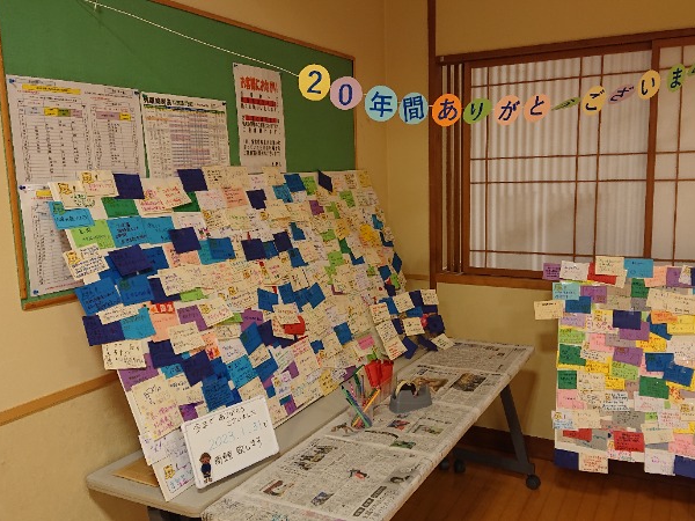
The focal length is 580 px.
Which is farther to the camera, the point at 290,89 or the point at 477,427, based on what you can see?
the point at 477,427

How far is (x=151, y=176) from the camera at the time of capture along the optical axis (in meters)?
2.05

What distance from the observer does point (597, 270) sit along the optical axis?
2.66 m

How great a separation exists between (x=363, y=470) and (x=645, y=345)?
60.6 inches

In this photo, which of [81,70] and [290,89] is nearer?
[81,70]

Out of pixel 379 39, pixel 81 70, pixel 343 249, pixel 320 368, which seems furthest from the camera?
pixel 379 39

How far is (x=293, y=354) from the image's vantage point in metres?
2.32

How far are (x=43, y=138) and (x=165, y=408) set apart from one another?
0.86 meters

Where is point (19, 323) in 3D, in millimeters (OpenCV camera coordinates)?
(-919, 177, 1702)

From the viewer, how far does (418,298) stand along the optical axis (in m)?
3.13

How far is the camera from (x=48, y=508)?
1.76m

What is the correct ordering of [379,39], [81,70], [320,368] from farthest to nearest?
[379,39], [320,368], [81,70]

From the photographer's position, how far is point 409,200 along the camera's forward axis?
3.48m

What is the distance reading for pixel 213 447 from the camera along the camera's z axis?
5.73 ft

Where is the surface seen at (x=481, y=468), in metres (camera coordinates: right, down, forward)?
(0.73, 1.13, 3.15)

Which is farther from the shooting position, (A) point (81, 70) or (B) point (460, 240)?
(B) point (460, 240)

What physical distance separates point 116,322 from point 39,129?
592 millimetres

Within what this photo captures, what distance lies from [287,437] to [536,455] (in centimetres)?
180

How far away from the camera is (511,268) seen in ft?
10.9

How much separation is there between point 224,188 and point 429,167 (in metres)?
1.49

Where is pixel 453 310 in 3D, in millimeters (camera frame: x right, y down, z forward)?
(623, 296, 3398)

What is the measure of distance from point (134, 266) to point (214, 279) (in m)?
0.32

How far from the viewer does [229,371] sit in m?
2.02
